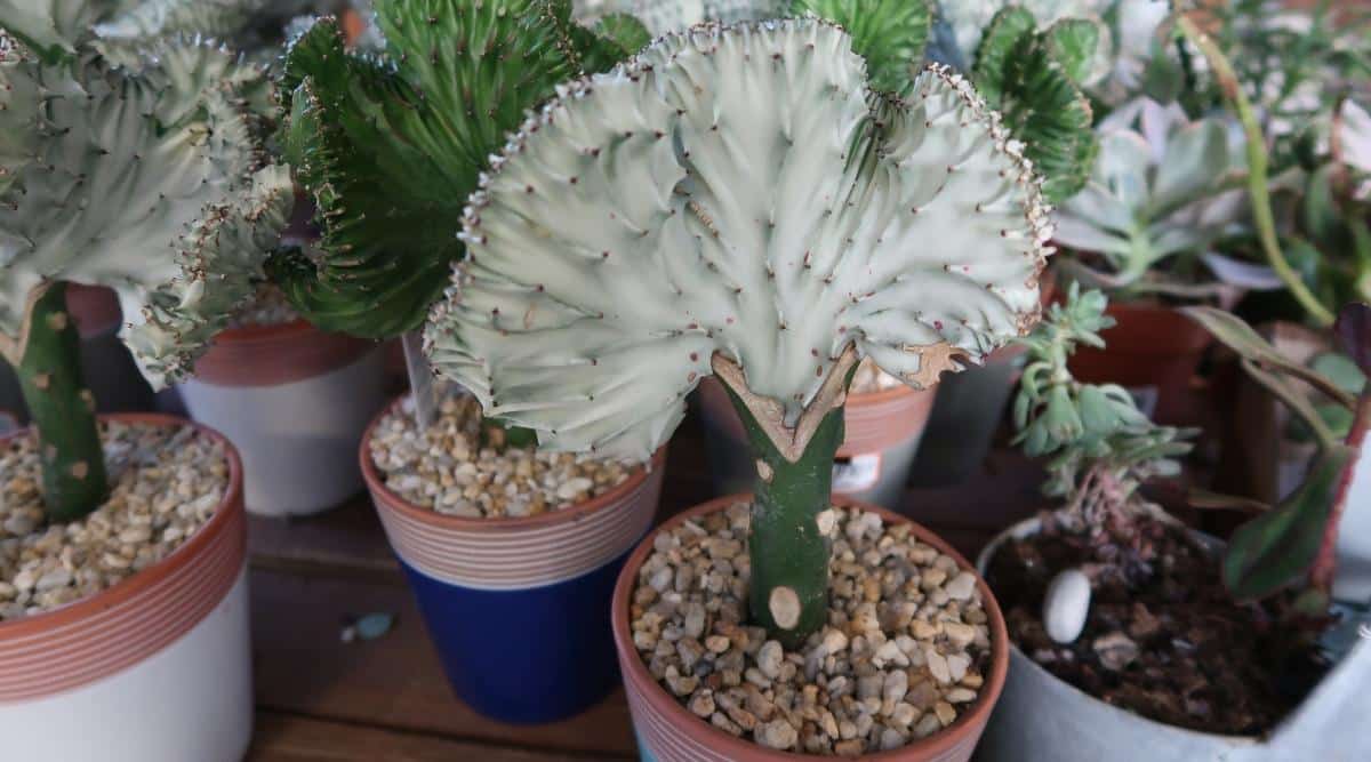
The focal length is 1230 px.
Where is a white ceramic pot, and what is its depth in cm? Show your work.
Location: (289, 411)
Edge pixels: (246, 329), (338, 502)
Apparent size = √((338 − 246)² + (502 − 329)²) = 196 px
Real size ≈ 9.9 cm
Depth = focal length × real size / apparent size = 1230 × 9.9 / 196 = 62.1 cm
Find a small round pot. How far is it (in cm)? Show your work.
Location: (521, 592)
Edge pixels: (386, 535), (609, 625)
Apparent size = √((609 − 386)² + (625 − 535)²) = 240 px
Real size ≈ 9.8 cm
Depth = focal length × real size / apparent size = 1230 × 9.8 / 240 = 50.2 cm
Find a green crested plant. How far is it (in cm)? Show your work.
Location: (743, 265)
Edge pixels: (425, 336), (1040, 193)
Apparent size = √((1040 − 425)² + (336 − 193)²) = 631 px
Real size ≈ 16.8 cm
Depth = focal length × real size / apparent size = 1230 × 16.8 / 631 = 32.7 cm
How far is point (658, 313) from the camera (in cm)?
33.6
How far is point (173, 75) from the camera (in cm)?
43.0
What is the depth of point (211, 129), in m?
0.43
